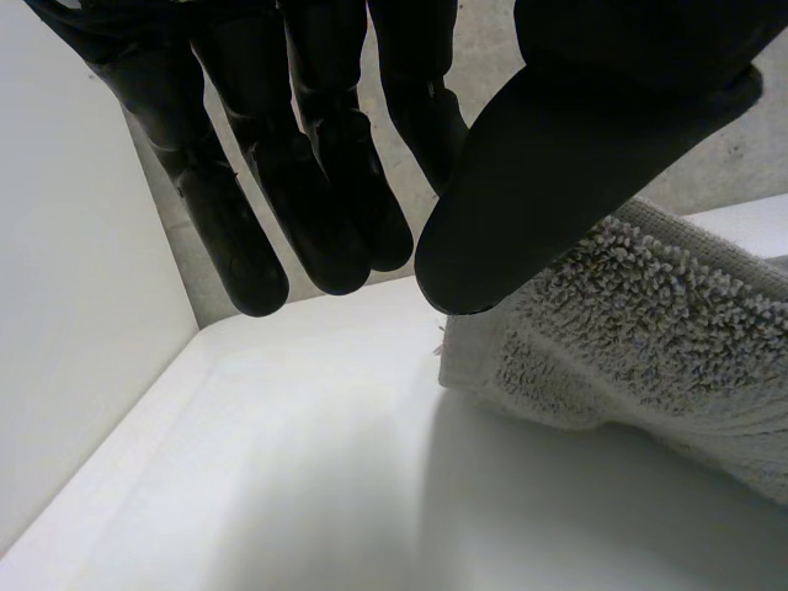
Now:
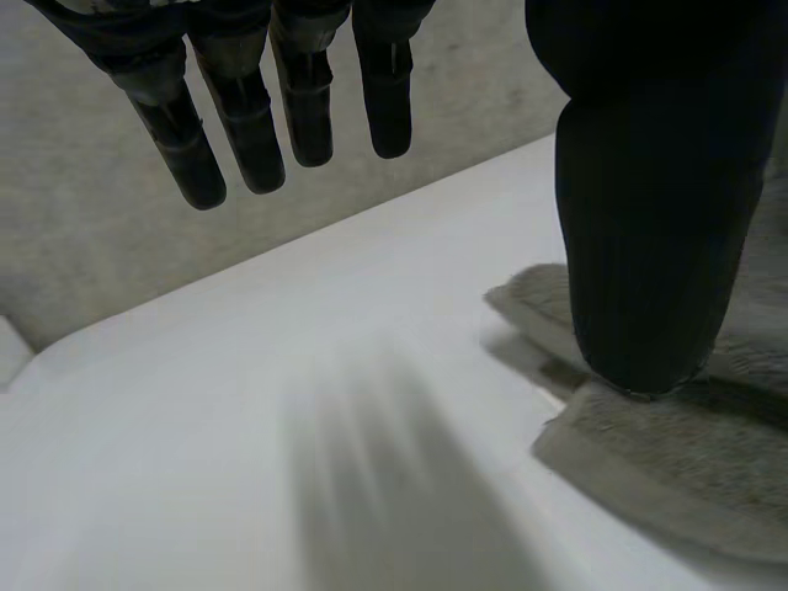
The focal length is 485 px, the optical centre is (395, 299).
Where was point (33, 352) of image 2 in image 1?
[199, 327]
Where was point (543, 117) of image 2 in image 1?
[761, 178]
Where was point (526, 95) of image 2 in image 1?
[747, 152]
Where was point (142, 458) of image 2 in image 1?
[371, 449]
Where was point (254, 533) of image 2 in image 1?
[581, 567]
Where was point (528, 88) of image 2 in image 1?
[751, 144]
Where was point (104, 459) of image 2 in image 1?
[320, 443]
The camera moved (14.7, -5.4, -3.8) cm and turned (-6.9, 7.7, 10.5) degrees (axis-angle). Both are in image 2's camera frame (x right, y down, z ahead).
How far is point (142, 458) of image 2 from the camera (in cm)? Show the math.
Same point in image 1: (371, 449)
Lens distortion: small
Corrected for the turn = (371, 449) rotated by (6.9, -7.7, -10.5) degrees = (329, 396)
Shift in x = 329 − 142 = 187 px
Pixels from centre = 329 − 395 = -66 px
Depth = (focal length × move right − pixels from centre × move ahead) / shift = (485 × 14.7 − (-66) × (-3.8)) / 187 = (7129.5 − 250.8) / 187 = 6878.7 / 187 = 36.8 cm
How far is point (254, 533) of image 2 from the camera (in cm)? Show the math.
Same point in image 1: (581, 567)
Lens distortion: small
Corrected for the turn = (581, 567) rotated by (6.9, -7.7, -10.5) degrees = (538, 457)
Shift in x = 538 − 254 = 284 px
Pixels from centre = 538 − 395 = 143 px
Depth = (focal length × move right − pixels from centre × move ahead) / shift = (485 × 14.7 − 143 × (-3.8)) / 284 = (7129.5 − (-543.4)) / 284 = 7672.9 / 284 = 27.0 cm
